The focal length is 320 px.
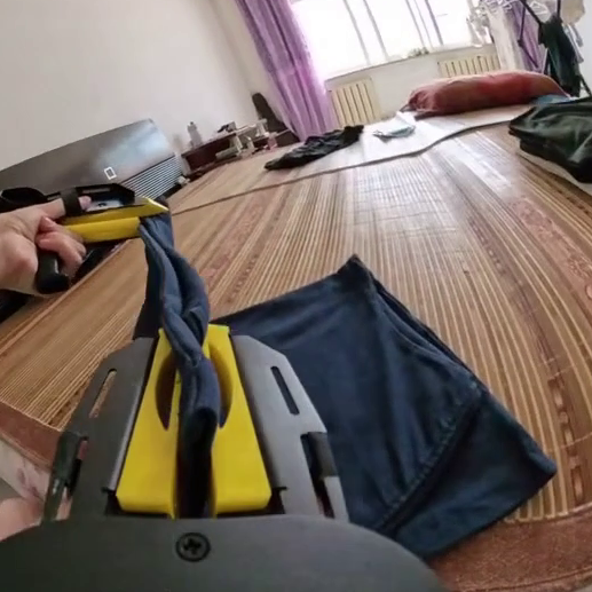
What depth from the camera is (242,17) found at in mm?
3213

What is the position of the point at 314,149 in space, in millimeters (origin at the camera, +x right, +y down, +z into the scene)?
(109, -657, 1406)

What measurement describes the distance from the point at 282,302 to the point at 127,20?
9.948ft

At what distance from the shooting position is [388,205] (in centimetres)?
73.1

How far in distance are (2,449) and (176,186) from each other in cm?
219.4

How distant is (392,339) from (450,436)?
0.142m

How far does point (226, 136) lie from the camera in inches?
92.92

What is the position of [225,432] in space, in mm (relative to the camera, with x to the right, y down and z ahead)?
(-16, 33, 72)

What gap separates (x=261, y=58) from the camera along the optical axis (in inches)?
137.69

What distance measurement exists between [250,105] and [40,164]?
3188 millimetres

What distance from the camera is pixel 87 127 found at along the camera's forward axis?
5.215ft

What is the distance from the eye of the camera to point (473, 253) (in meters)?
0.492

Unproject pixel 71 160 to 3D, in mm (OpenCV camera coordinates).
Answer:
(-1227, -788, 1424)

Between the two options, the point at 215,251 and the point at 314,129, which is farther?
the point at 314,129

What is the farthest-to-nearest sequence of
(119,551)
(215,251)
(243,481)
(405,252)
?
1. (215,251)
2. (405,252)
3. (243,481)
4. (119,551)

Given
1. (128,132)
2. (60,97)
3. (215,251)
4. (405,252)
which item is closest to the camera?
(405,252)

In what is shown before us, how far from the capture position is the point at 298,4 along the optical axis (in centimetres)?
317.6

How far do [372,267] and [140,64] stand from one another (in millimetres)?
2721

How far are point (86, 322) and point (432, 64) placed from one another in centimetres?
444.5

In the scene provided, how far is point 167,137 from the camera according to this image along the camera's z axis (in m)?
2.308

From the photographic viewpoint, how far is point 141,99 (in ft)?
6.700

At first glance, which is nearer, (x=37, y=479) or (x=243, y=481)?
(x=243, y=481)

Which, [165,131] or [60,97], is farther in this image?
[165,131]
